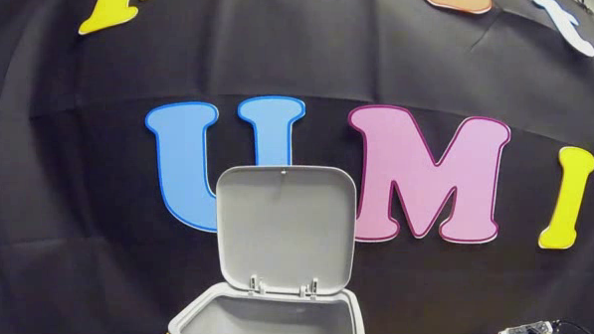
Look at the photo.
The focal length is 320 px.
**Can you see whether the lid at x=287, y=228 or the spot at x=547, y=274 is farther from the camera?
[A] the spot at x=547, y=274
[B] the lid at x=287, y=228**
A

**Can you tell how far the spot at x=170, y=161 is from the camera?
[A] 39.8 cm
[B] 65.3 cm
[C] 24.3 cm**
B

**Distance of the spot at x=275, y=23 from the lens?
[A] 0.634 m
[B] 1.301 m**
A

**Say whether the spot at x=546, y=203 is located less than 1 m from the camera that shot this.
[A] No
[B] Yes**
B

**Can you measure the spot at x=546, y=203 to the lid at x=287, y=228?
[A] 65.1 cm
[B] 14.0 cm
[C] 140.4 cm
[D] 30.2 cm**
A

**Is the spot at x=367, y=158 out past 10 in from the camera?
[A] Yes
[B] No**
A

